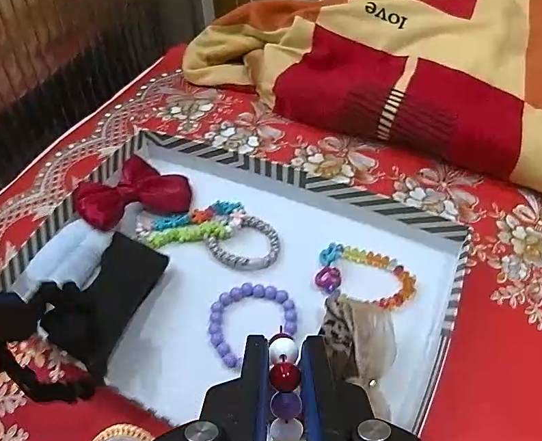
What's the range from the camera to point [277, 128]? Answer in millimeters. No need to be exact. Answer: 460mm.
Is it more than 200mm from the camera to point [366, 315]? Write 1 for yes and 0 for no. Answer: 1
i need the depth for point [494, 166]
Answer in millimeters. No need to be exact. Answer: 381mm.
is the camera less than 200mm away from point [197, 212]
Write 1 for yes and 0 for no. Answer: 0
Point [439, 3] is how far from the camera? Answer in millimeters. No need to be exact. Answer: 453mm.
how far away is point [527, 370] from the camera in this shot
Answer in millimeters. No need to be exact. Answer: 259mm.
